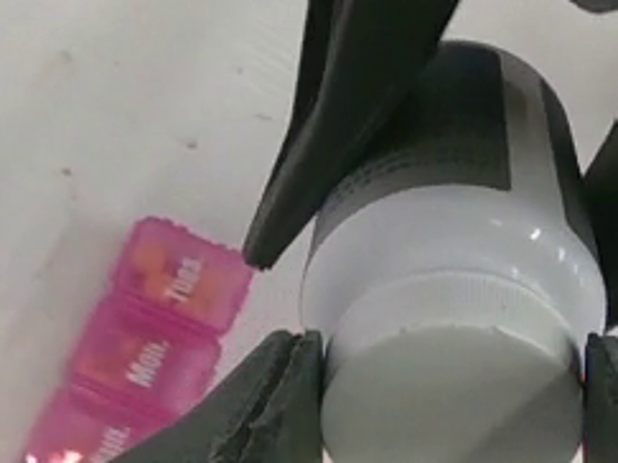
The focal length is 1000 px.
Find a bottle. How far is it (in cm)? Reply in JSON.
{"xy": [451, 281], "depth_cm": 14.2}
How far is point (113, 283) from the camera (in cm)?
29.6
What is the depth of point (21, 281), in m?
0.304
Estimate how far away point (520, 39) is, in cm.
42.7
